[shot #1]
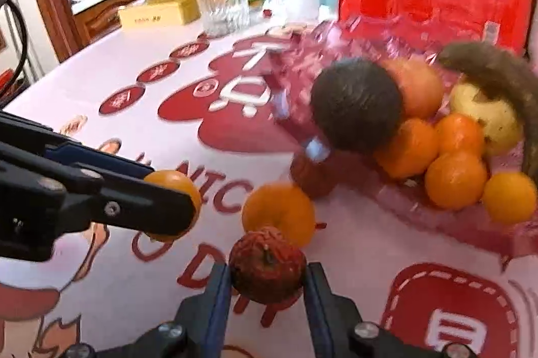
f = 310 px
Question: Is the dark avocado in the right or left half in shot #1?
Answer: right

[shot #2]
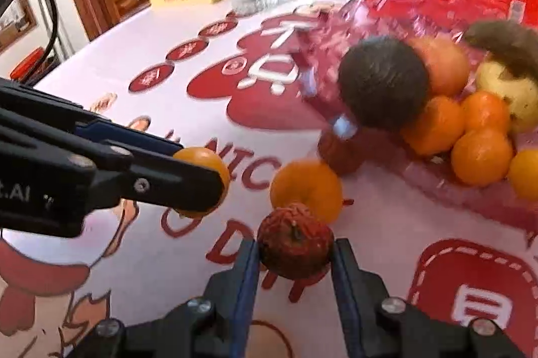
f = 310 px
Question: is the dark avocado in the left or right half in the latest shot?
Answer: right

